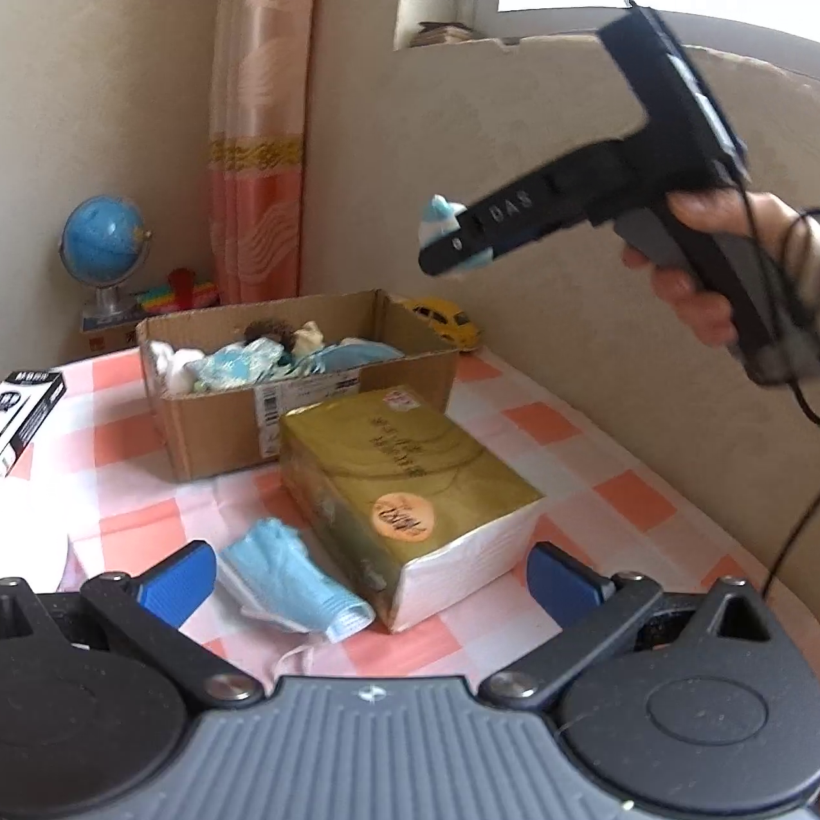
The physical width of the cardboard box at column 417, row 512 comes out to 10.3 centimetres.
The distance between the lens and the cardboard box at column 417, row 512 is 22.1 centimetres.
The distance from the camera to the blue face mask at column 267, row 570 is 22.2 centimetres.
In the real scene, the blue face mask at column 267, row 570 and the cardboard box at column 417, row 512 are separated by 7.7 centimetres, point to point.
